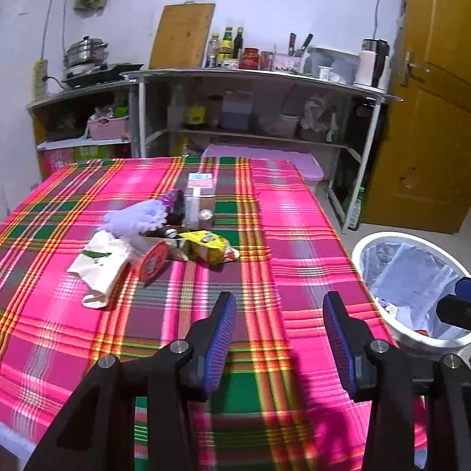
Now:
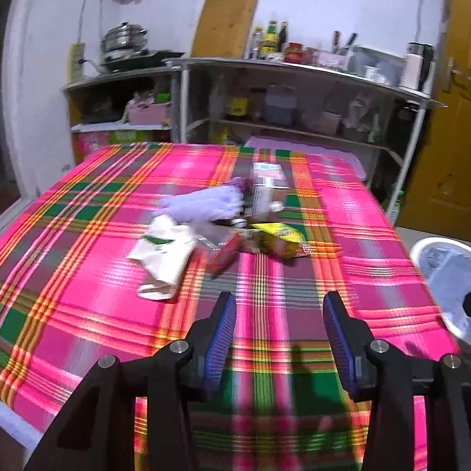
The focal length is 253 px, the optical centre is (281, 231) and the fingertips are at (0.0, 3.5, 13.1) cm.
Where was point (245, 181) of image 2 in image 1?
[178, 192]
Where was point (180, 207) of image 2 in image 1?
[114, 223]
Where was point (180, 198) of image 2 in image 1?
[115, 214]
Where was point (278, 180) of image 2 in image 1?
[207, 189]
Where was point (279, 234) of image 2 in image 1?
[202, 242]
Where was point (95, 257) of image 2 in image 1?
[50, 272]
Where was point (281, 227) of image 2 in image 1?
[206, 234]
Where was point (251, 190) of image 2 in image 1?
[183, 201]
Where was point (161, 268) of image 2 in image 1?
[97, 279]
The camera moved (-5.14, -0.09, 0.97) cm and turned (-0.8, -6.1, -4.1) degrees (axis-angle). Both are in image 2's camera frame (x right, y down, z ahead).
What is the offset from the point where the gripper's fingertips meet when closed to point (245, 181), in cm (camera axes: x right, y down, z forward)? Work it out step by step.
Match in image 1: (178, 192)
Lens distortion: too large to triangulate
Depth ≈ 30.2 cm
Right of the camera ≈ -4.4 cm
Down from the camera ≈ -6.1 cm
From the fingertips = (right, down, depth) - fingertips = (-4.4, -6.1, 30.2) - (0.0, 3.5, 13.1) = (-4.4, -9.6, 17.1) cm
Between the fingers? no
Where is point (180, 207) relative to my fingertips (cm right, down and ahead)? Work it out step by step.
Match in image 1: (114, 223)
Lens distortion: too large to triangulate
Depth ≈ 23.6 cm
Right of the camera ≈ -10.1 cm
Down from the camera ≈ -2.4 cm
From the fingertips = (right, down, depth) - fingertips = (-10.1, -2.4, 23.6) - (0.0, 3.5, 13.1) = (-10.1, -5.9, 10.5) cm
Between the fingers? no
